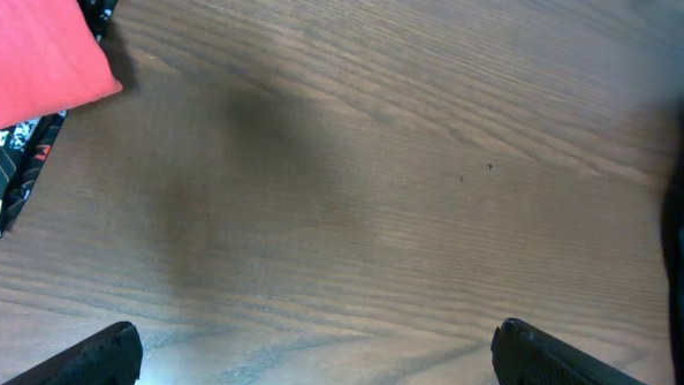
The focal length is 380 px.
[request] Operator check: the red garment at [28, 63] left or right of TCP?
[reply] left
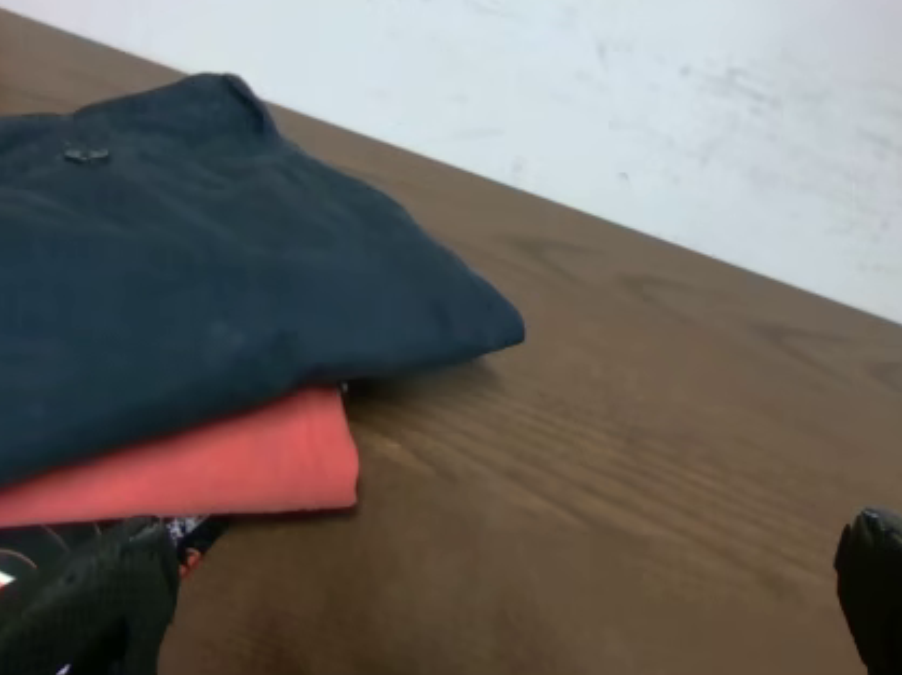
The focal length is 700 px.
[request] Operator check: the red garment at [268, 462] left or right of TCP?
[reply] left
